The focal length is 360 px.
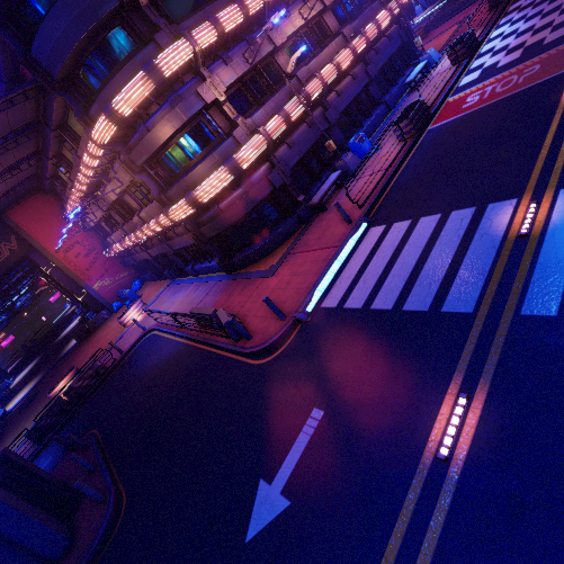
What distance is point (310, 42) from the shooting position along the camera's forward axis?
19188 mm

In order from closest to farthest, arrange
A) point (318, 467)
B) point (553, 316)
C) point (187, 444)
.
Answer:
point (553, 316)
point (318, 467)
point (187, 444)

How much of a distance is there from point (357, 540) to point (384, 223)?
9500 millimetres

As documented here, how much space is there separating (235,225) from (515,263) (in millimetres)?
12354

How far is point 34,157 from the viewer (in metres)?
23.2

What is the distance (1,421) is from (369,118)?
121 feet

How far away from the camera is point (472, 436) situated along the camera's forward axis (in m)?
6.17

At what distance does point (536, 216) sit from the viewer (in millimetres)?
8507

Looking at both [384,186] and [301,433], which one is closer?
[301,433]

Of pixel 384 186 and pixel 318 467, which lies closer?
pixel 318 467

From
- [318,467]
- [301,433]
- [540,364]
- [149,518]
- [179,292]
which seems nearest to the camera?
[540,364]

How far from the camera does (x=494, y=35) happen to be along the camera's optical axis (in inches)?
782

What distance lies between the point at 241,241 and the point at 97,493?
11689mm

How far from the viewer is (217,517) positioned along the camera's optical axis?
846 cm

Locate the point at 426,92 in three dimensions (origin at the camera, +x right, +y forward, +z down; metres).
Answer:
(8.12, 19.89, -10.77)

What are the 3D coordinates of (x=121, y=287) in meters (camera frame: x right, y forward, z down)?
(-15.78, 34.73, 0.41)

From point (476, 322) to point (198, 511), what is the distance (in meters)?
7.67

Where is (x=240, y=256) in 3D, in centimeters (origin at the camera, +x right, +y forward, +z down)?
(-217, 1830, -140)

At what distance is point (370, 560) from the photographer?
5.90 m

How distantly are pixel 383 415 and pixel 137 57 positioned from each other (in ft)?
49.7

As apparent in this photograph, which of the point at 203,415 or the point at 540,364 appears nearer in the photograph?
the point at 540,364

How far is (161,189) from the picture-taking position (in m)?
17.4

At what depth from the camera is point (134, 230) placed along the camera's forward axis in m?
24.3
